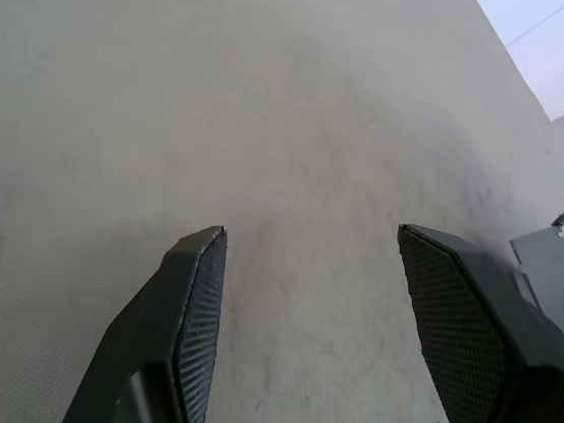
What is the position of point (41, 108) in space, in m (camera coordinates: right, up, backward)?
(-0.067, 0.029, -0.108)

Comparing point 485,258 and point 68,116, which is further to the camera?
point 68,116

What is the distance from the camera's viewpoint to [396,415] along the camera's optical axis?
5.64 inches

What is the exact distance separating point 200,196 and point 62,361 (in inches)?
2.38

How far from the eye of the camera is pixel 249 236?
0.439 ft

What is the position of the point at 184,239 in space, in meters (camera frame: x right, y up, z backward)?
(-0.023, -0.007, -0.095)

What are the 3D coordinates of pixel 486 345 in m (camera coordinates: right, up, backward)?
(0.033, -0.021, -0.065)

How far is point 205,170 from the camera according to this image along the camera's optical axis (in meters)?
0.134

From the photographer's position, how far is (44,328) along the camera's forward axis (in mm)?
87

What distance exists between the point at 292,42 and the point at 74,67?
11.6 centimetres

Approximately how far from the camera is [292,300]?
13.4 cm

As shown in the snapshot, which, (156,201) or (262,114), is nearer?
(156,201)

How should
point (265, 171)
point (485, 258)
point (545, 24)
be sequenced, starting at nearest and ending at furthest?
point (485, 258) < point (265, 171) < point (545, 24)

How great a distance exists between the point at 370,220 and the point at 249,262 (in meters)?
0.074

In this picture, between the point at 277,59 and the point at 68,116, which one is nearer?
the point at 68,116

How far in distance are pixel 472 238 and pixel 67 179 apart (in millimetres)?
211

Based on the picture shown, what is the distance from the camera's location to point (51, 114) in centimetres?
10.9

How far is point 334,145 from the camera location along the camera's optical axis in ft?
0.617

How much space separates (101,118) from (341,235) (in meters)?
0.099

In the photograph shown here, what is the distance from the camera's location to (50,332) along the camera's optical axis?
8.8 cm

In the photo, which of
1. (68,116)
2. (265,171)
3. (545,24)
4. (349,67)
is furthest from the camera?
(545,24)

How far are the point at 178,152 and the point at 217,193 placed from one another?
1.8cm

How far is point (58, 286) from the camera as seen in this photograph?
0.303 ft
